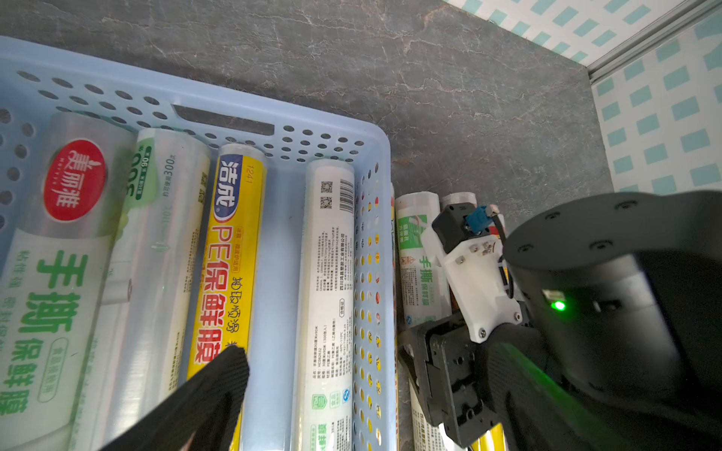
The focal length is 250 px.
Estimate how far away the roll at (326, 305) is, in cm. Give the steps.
Actual size ~ 4.4 cm
Opposite edges: (299, 305), (352, 305)
Size in the image = 352 - 299 = 53 px
Depth = focal length * actual size / size in the image = 250 * 4.4 / 53 = 20.8 cm
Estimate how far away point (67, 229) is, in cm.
15.7
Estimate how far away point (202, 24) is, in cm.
26.1
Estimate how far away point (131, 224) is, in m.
0.171
